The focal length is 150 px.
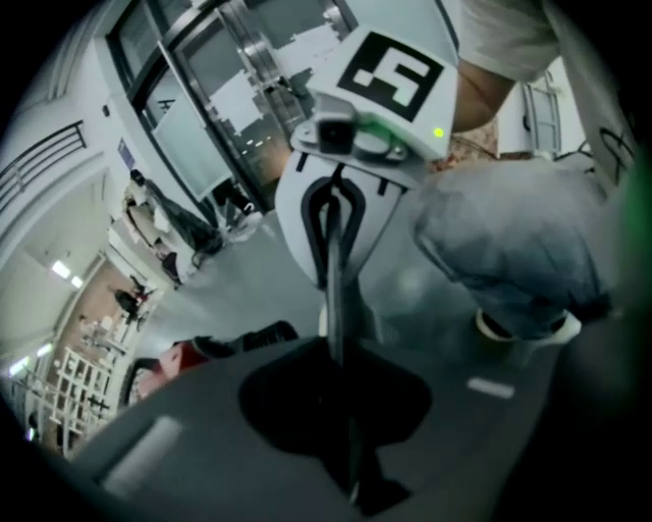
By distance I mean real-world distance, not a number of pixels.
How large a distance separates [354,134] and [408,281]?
557 millimetres

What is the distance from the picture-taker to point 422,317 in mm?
428

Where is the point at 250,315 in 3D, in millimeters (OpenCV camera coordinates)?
(-396, 276, 739)

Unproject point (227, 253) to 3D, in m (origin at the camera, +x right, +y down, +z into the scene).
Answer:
(-1.029, -0.105, 1.459)

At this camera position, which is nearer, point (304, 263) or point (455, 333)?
point (304, 263)

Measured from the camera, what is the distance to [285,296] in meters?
0.734

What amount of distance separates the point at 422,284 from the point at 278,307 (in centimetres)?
62.3

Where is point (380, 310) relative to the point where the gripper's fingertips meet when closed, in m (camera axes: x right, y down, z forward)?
(0.184, 0.111, 0.393)

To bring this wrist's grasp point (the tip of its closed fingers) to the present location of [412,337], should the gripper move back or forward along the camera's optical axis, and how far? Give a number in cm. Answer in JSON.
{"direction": "forward", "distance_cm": 29.5}

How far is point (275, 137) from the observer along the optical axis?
117.9 cm

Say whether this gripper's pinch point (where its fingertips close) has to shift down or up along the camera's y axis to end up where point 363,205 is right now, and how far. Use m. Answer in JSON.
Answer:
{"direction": "up", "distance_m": 0.097}

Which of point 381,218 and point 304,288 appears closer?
point 381,218

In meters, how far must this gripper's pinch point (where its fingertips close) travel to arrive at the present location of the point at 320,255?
0.061

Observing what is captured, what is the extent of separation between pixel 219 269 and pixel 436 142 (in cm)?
162.2

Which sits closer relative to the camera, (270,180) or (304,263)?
(304,263)

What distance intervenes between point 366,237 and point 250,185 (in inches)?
74.26

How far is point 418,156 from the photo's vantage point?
0.294ft

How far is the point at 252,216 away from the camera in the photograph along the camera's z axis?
1754 mm

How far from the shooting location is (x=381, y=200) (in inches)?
4.18

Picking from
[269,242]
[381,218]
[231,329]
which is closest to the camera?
[381,218]

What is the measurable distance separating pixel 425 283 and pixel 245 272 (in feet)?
3.597

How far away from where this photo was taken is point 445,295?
1.419ft

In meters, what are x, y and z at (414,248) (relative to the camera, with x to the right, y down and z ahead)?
(0.388, -0.066, 0.614)

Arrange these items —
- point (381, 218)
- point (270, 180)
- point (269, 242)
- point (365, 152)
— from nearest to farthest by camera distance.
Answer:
point (365, 152)
point (381, 218)
point (269, 242)
point (270, 180)

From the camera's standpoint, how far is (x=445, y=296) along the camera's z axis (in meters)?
0.431

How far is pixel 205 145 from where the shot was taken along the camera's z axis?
1.212m

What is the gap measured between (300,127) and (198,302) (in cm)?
151.7
